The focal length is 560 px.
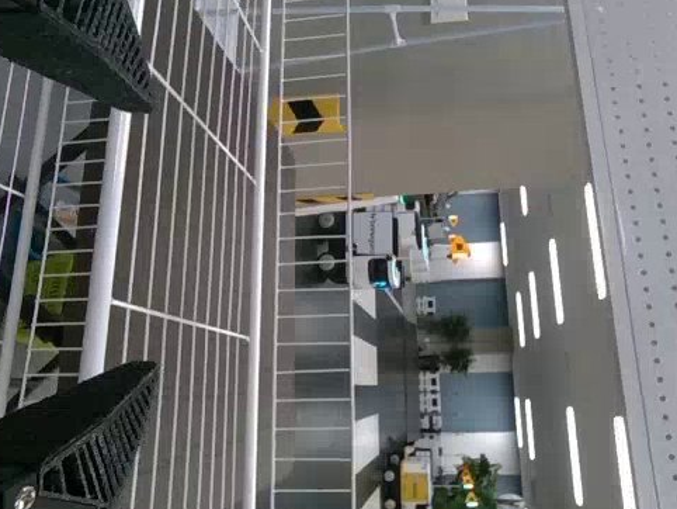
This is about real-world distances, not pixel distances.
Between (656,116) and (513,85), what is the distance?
1.176 meters

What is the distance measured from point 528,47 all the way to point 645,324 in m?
1.387

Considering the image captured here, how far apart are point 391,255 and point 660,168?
4075mm

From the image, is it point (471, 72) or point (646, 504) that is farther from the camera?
point (471, 72)

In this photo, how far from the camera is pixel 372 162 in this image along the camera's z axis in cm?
207.7

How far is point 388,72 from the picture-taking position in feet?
5.693

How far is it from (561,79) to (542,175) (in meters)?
0.636

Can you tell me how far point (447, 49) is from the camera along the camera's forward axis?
1.707 metres

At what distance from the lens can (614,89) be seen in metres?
0.544

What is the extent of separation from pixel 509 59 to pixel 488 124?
212 millimetres

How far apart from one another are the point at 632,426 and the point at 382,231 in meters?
4.183

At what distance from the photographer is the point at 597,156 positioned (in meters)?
0.531

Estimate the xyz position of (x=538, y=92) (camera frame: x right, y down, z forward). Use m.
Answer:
(0.598, -0.486, 1.602)

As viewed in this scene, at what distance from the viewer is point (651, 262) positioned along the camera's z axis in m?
0.499

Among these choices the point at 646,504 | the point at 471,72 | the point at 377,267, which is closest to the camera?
the point at 646,504

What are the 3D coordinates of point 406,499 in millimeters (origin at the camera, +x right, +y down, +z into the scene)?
(926, 3312, 7522)

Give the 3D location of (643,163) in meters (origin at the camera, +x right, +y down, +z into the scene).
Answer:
(0.299, -0.089, 0.522)

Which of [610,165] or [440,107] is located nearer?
[610,165]

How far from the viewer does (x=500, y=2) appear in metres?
1.703

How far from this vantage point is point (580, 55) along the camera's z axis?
1.830 ft

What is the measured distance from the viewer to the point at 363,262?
464.1 cm

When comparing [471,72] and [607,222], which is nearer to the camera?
[607,222]

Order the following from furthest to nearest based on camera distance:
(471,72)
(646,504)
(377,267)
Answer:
(377,267) → (471,72) → (646,504)
